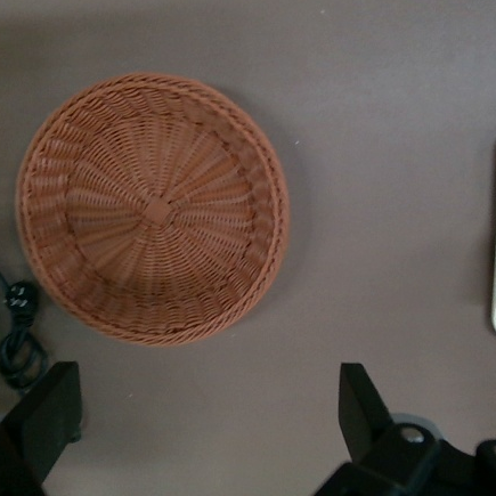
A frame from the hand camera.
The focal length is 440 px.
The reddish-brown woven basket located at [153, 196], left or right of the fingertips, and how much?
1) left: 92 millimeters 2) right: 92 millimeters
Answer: 1
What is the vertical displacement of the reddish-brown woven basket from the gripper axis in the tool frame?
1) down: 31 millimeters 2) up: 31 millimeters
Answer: 2
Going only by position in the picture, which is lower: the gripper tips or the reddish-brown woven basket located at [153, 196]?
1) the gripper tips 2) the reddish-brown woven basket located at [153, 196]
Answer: 1
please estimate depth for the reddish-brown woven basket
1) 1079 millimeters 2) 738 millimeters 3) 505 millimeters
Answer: 3
